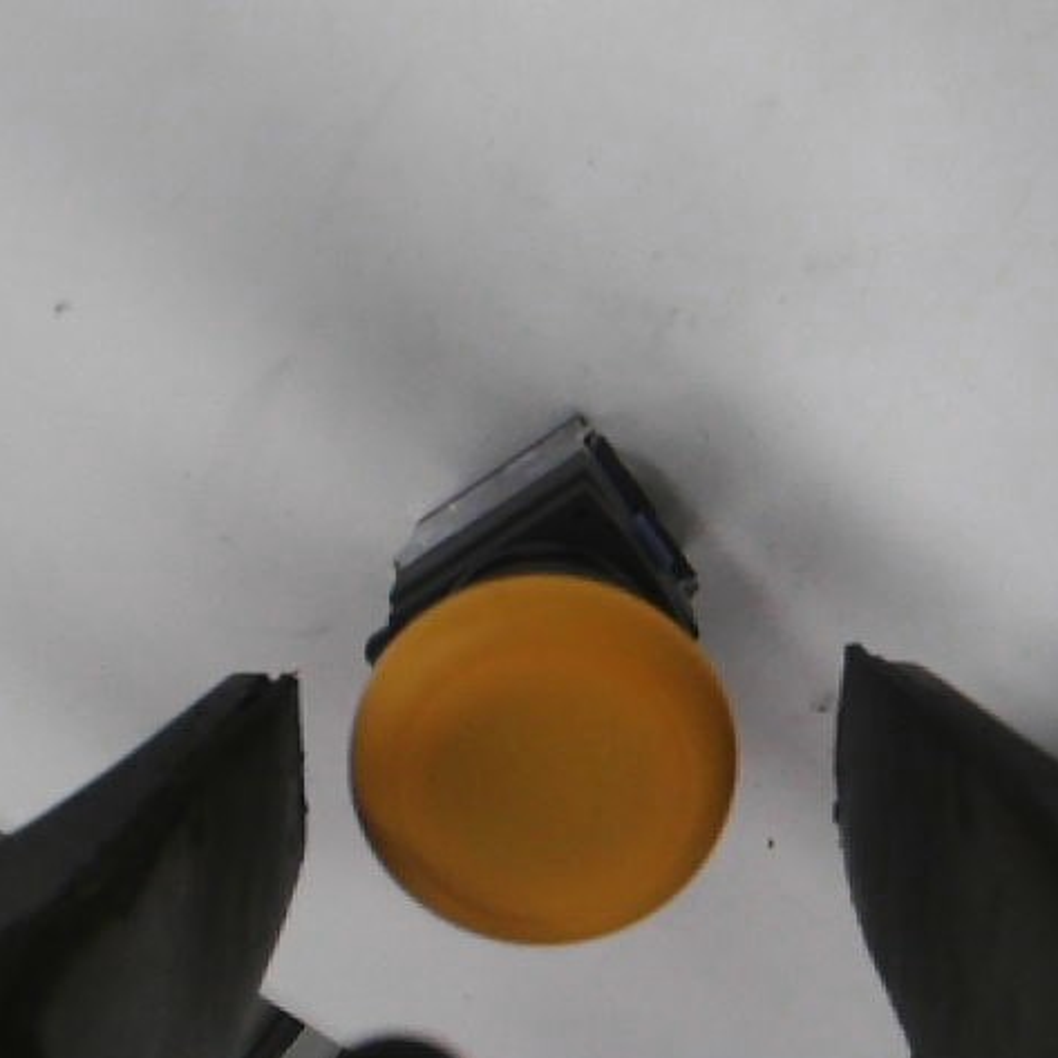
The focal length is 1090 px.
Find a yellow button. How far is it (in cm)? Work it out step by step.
Position in the image: (544, 739)
Edge pixels: (352, 759), (734, 759)
Span in pixels = 734 - 352 = 382 px
Real span ≈ 3.8 cm
Distance = focal length * real span / span in pixels = 1090 * 3.8 / 382 = 10.8 cm
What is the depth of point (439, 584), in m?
0.144
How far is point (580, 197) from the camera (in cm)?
16.9
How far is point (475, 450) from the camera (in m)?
0.178
